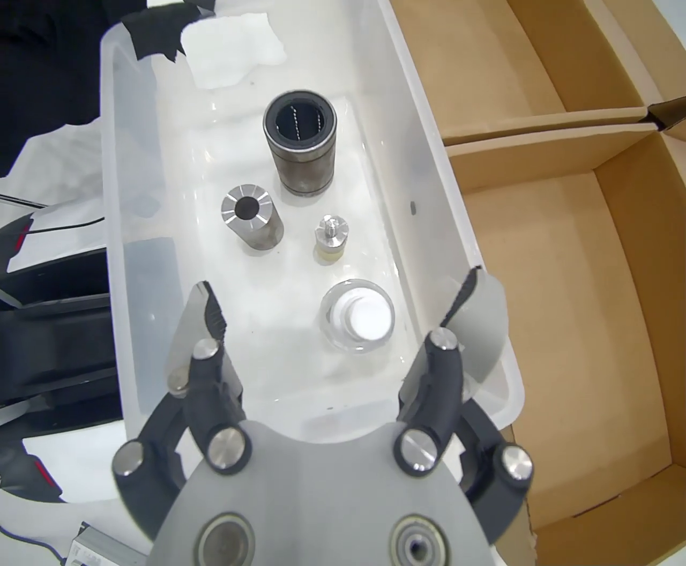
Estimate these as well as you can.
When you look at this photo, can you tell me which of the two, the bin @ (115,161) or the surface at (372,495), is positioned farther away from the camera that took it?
the bin @ (115,161)
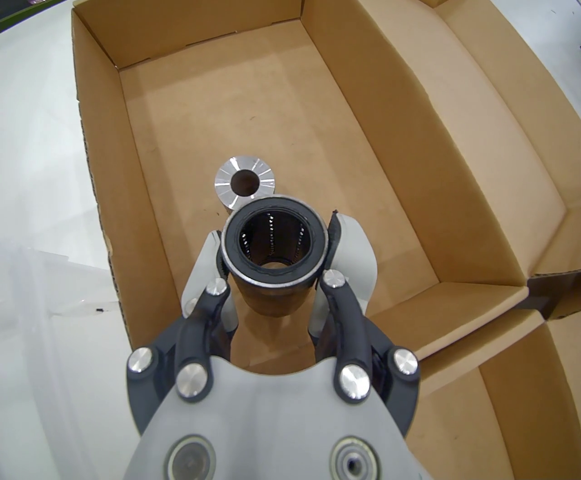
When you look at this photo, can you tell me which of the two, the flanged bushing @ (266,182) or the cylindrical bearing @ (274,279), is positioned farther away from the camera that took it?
the flanged bushing
